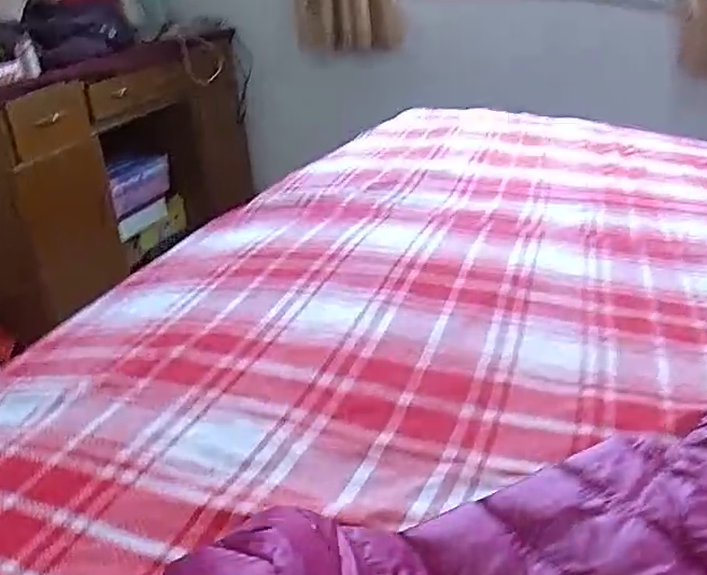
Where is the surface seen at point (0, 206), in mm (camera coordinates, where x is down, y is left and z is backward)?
(-249, 847, -1476)

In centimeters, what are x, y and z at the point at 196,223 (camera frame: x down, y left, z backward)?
(-23.1, 52.2, -222.2)

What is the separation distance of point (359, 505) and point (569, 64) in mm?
1981

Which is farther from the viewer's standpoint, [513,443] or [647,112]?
[647,112]

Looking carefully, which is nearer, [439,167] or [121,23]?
[439,167]

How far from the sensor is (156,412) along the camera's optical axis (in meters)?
0.380

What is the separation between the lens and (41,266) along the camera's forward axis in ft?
4.998

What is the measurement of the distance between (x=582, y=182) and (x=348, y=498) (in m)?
0.666

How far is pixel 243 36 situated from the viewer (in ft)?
7.445

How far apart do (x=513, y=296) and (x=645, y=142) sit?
2.588 feet

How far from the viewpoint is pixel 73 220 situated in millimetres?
1613

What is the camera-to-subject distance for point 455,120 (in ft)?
4.090

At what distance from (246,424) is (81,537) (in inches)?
4.62

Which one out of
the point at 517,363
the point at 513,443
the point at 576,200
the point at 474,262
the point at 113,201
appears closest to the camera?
the point at 513,443

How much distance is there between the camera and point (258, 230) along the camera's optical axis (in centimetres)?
69.2

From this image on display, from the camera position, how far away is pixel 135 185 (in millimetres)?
1893

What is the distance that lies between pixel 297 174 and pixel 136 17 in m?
1.571

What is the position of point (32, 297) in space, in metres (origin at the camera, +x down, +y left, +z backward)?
(-0.008, 0.810, -1.565)

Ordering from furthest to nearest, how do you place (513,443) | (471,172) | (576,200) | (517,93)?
(517,93), (471,172), (576,200), (513,443)

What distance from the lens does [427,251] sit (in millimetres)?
602

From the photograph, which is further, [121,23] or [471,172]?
[121,23]

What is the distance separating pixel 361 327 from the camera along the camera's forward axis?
470mm

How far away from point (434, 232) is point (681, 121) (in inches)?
64.26
